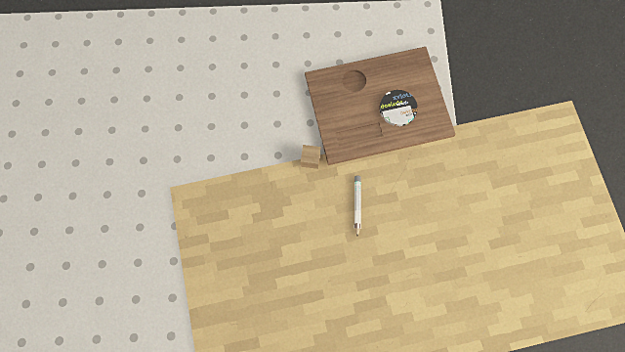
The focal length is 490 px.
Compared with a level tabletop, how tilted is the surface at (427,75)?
approx. 0°
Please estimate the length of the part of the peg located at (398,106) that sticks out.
approx. 7mm
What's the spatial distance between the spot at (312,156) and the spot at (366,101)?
approx. 122mm
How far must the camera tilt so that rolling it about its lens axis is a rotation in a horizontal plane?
approx. 16°
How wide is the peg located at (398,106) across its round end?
approx. 55mm
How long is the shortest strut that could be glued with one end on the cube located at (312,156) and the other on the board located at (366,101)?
approx. 6mm
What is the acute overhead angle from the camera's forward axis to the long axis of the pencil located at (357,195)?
approx. 1°
